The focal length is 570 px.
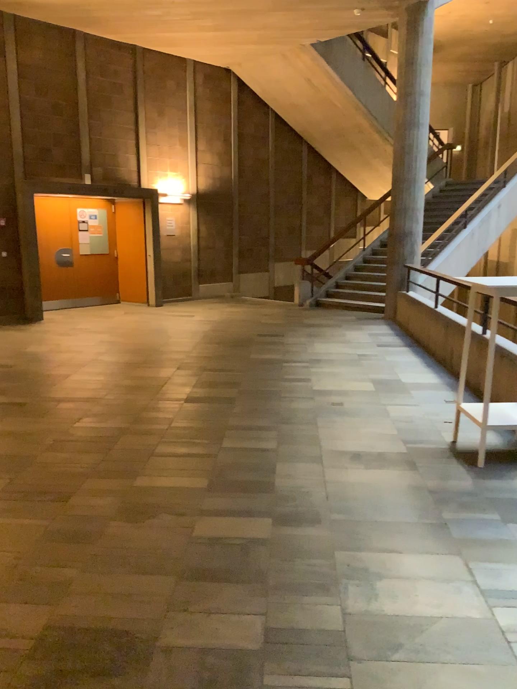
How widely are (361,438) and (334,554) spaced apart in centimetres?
154

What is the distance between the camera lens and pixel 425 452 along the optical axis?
154 inches

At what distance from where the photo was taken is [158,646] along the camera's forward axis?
211 cm

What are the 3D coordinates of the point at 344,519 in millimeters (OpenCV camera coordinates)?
(459, 962, 3020)

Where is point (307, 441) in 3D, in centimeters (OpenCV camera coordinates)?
(36, 75, 411)

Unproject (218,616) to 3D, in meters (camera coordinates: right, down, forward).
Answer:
(-0.15, 1.10, 2.26)

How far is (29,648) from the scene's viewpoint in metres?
2.09

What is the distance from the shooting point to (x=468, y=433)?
13.6ft

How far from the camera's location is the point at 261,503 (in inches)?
126

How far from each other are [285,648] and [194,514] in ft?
3.57

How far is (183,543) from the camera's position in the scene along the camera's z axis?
109 inches

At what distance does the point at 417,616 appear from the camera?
227 cm

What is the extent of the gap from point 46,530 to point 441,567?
193 centimetres

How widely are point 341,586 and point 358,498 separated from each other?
2.78 ft

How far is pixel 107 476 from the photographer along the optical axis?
354cm

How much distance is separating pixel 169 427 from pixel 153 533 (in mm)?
1531

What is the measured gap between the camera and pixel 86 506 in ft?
10.4
